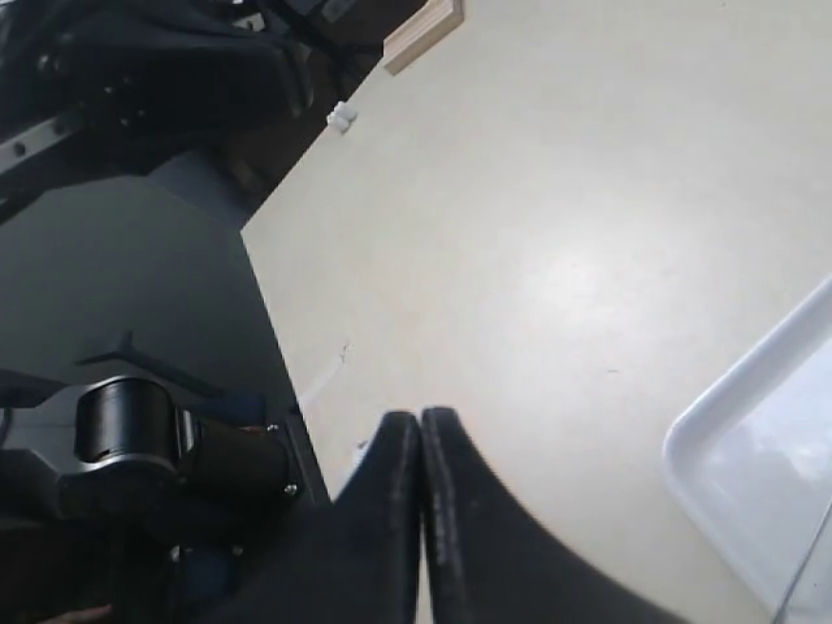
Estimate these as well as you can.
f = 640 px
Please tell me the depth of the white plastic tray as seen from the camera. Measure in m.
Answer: 0.318 m
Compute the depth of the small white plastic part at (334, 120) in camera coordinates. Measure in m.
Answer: 0.832 m
